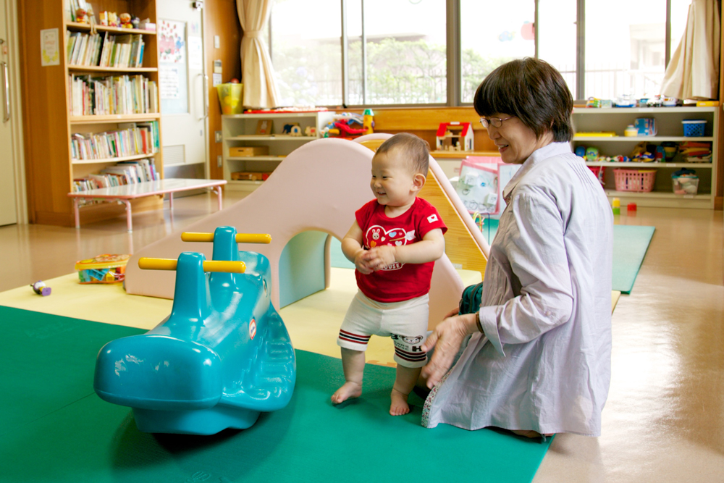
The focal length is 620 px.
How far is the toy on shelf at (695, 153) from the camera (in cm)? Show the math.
Edge pixels: (679, 151), (712, 151)
Physical span: about 30.1 cm
Span in pixels = 712 - 679 = 33 px
Depth = focal length * physical span / span in pixels = 620 * 30.1 / 33 = 565.5 cm
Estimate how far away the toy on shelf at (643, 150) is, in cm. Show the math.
Edge pixels: (630, 153), (655, 153)
Physical span: about 23.8 cm
Span in pixels = 655 - 630 = 25 px
Depth = focal length * physical span / span in pixels = 620 * 23.8 / 25 = 590.2 cm
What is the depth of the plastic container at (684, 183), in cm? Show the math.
Edge pixels: (672, 183), (698, 183)
Physical span: about 23.7 cm
Span in pixels = 698 - 672 = 26 px
Depth = focal length * physical span / span in pixels = 620 * 23.7 / 26 = 565.2 cm
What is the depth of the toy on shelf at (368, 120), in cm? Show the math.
Edge pixels: (368, 108), (369, 133)
Physical span: about 27.8 cm
Span in pixels = sqrt((369 - 368)^2 + (133 - 108)^2) = 25 px
Depth = focal length * physical span / span in pixels = 620 * 27.8 / 25 = 689.4 cm
